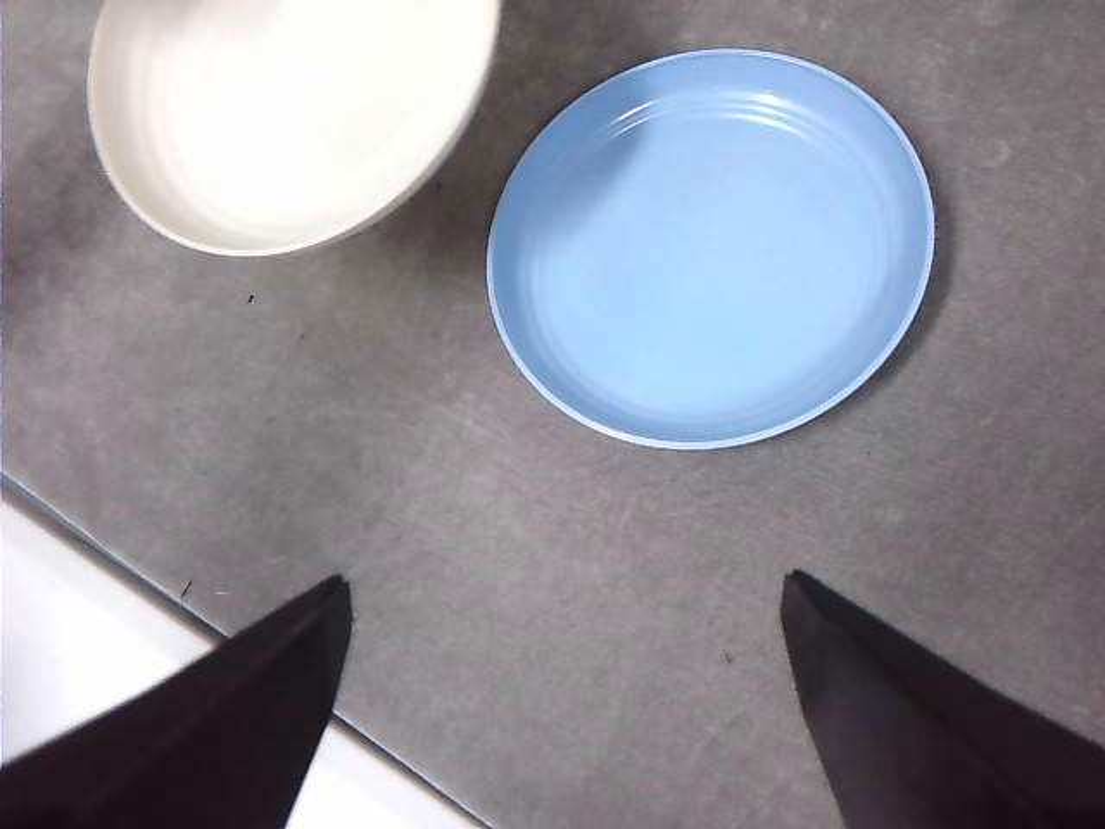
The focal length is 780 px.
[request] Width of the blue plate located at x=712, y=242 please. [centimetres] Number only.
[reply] 19.9
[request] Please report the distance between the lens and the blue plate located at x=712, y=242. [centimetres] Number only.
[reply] 37.7
